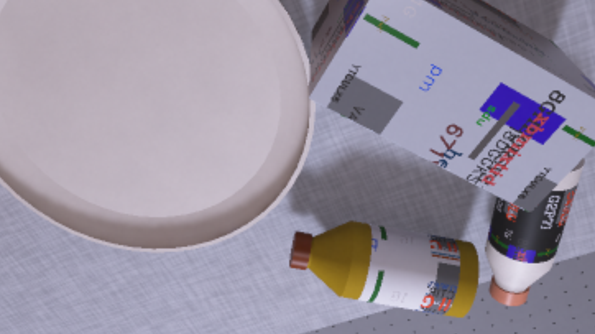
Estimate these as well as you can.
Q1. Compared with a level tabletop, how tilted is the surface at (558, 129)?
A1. ~0°

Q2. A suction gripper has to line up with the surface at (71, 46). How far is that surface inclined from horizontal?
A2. ~0°

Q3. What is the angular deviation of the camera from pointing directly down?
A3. ~31°

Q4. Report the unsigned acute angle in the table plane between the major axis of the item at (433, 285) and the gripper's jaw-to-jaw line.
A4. ~10°

